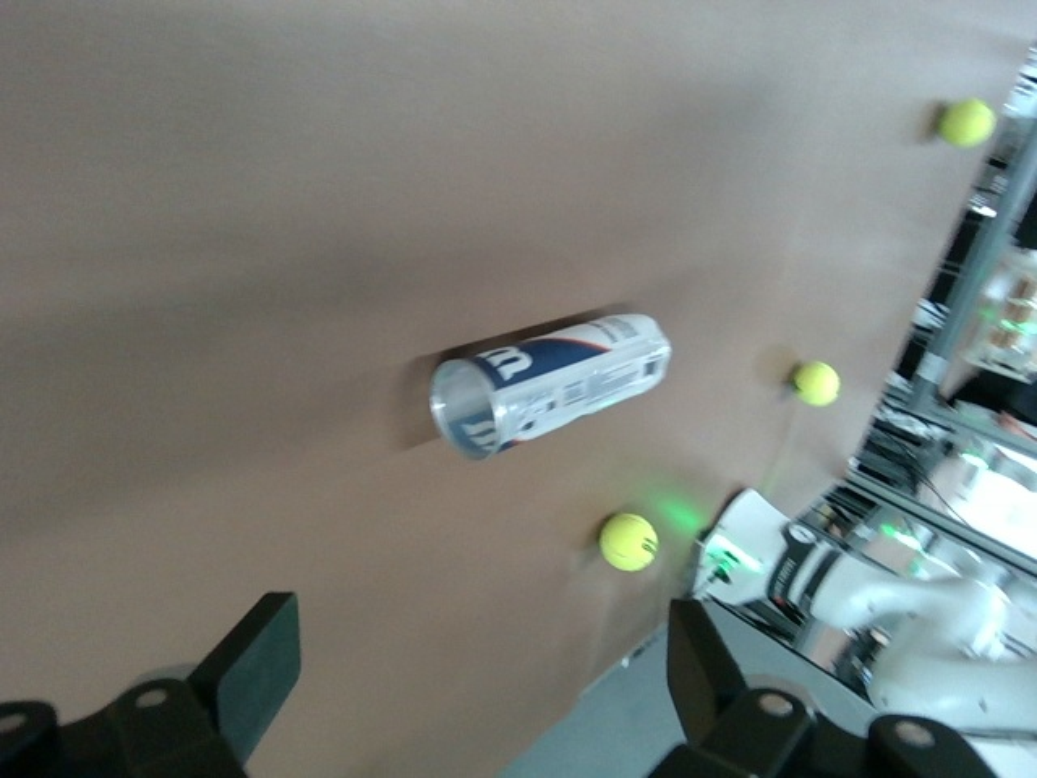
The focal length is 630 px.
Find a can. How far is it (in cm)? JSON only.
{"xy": [509, 396], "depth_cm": 43.0}
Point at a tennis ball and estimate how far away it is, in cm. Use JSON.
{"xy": [966, 122], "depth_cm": 94.8}
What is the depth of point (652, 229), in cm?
57.8
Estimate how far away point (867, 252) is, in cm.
101.9
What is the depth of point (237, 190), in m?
0.316
